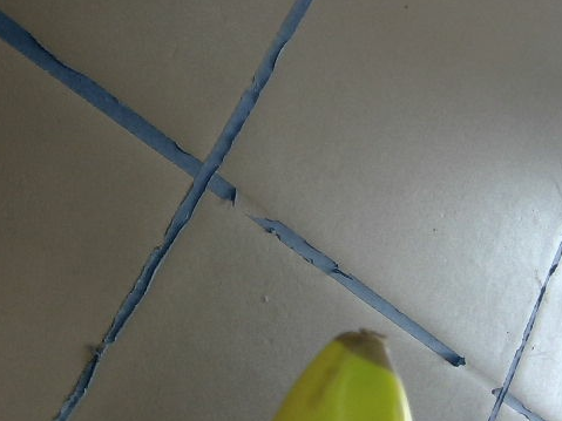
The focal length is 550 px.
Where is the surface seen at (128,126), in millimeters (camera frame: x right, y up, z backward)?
(-78, 43, -274)

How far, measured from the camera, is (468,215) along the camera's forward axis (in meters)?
0.465

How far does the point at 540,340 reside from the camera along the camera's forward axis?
1.858ft

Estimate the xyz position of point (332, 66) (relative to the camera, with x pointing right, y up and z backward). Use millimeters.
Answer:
(33, 93, -353)

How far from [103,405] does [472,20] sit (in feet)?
1.253

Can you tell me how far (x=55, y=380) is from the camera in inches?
10.50

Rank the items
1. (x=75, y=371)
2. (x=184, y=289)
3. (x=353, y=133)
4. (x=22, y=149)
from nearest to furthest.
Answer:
(x=22, y=149) < (x=75, y=371) < (x=184, y=289) < (x=353, y=133)

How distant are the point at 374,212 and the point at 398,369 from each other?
0.131m

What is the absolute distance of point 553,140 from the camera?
0.535 metres

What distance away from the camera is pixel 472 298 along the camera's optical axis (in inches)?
19.00

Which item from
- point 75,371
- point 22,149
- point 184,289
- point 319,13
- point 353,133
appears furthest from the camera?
point 353,133

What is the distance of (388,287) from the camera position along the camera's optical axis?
0.414 m

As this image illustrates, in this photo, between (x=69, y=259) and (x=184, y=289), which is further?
(x=184, y=289)

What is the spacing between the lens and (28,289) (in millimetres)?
253

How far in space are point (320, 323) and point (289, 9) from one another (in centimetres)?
20.4

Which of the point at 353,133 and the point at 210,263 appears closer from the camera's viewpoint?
the point at 210,263

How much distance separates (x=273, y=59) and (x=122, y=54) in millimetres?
95

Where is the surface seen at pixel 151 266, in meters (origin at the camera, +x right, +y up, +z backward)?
(-0.070, -0.030, -0.292)

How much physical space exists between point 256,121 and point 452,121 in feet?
0.617

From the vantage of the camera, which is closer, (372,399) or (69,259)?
(372,399)

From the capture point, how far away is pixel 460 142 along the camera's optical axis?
44.5 cm

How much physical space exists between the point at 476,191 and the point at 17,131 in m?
0.364

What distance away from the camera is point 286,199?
0.344 meters
